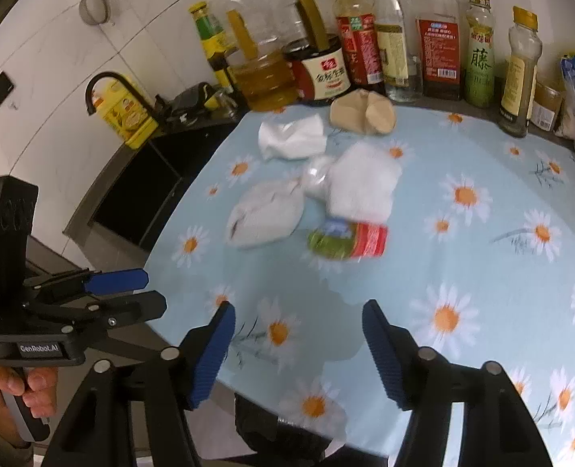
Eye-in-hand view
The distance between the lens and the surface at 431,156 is 25.3cm.
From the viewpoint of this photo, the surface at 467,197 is 21.1cm away.
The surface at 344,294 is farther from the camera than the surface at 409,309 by 2.9cm.
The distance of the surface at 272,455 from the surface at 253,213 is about 54.3cm.
